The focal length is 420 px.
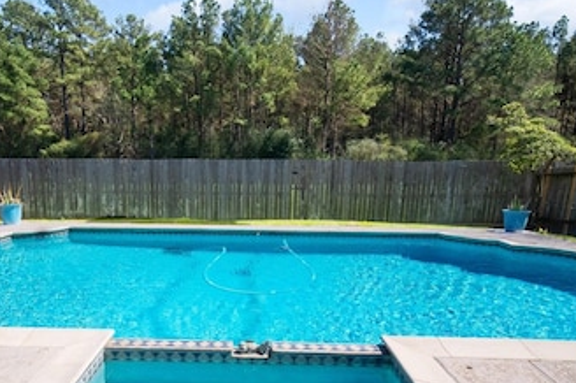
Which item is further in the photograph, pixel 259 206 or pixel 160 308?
pixel 259 206

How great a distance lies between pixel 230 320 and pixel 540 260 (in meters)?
6.18

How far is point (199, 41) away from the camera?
20.9 m

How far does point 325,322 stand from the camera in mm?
5120

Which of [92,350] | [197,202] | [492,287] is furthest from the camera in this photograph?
[197,202]

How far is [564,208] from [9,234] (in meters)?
12.8

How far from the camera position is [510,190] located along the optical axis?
496 inches

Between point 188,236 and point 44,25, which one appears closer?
point 188,236

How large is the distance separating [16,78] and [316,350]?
21358 mm

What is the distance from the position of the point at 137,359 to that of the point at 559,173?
11227 millimetres

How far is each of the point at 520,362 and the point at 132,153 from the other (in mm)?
23391

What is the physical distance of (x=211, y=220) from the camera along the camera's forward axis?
12.7 m

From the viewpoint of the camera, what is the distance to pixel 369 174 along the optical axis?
1293 centimetres

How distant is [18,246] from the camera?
8.52 m

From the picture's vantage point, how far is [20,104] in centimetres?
1943

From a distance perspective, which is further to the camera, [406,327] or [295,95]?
[295,95]

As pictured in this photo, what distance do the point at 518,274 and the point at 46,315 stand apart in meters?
7.50

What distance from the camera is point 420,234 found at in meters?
10.3

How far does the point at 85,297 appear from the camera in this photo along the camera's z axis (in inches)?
218

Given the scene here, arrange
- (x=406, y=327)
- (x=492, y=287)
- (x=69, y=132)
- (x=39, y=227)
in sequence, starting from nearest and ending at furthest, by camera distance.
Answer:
(x=406, y=327), (x=492, y=287), (x=39, y=227), (x=69, y=132)

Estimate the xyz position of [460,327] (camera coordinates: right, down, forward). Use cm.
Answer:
(200, 164, 513)

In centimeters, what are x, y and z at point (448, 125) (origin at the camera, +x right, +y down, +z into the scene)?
(796, -311, 2378)

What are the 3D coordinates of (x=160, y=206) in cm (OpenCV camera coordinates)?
(-397, 50, 1268)
